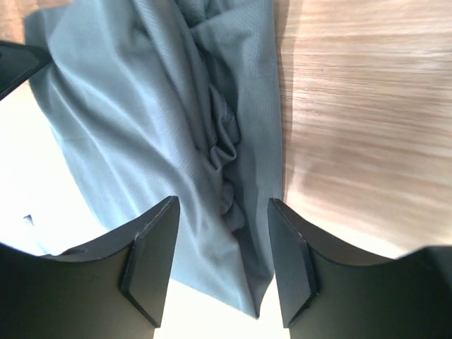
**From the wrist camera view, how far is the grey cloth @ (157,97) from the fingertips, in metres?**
approx 0.067 m

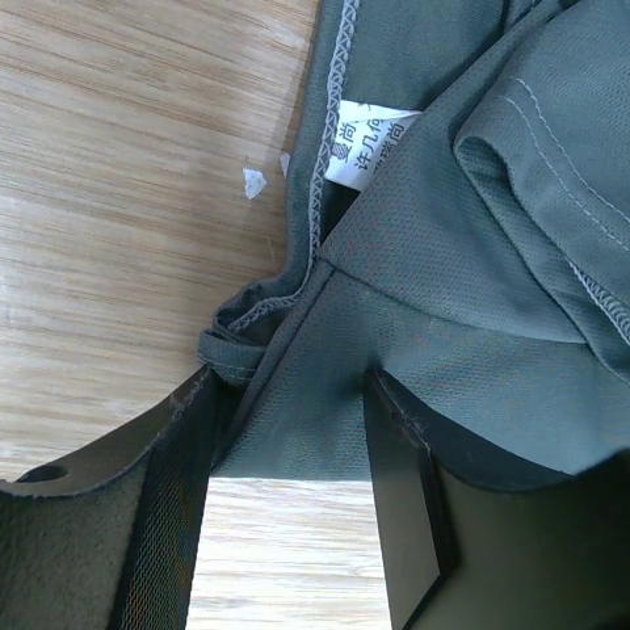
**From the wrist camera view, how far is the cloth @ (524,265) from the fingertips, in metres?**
approx 0.078 m

